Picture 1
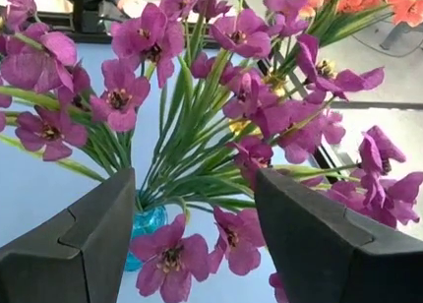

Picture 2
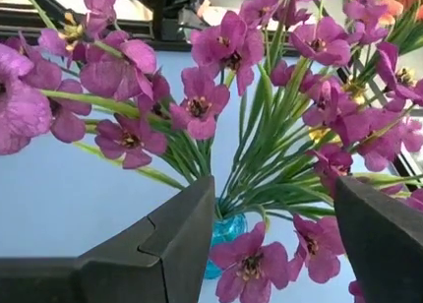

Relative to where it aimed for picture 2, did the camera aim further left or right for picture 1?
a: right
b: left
a: right
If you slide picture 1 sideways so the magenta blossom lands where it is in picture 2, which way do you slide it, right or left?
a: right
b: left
a: right
